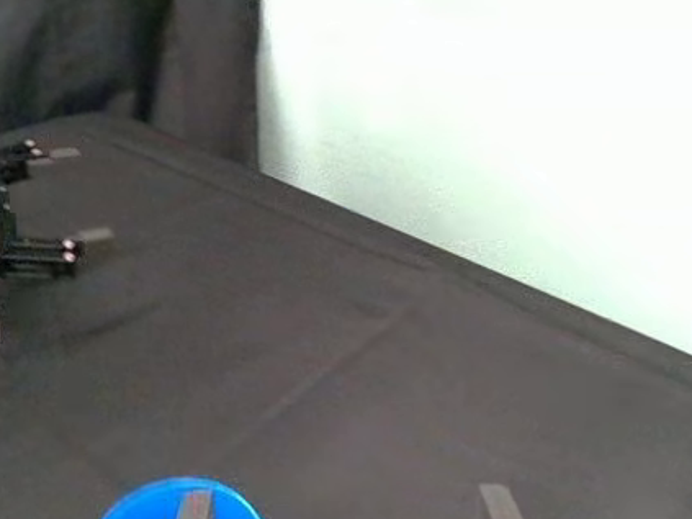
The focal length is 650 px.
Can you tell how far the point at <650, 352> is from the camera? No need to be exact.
It's about 48 centimetres away.
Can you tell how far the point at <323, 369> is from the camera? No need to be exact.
It's about 45 centimetres away.
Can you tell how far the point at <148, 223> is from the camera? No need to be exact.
It's about 62 centimetres away.
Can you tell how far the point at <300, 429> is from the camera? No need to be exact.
It's about 40 centimetres away.
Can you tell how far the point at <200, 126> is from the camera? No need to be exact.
It's about 94 centimetres away.
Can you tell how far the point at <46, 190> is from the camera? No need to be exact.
It's about 67 centimetres away.
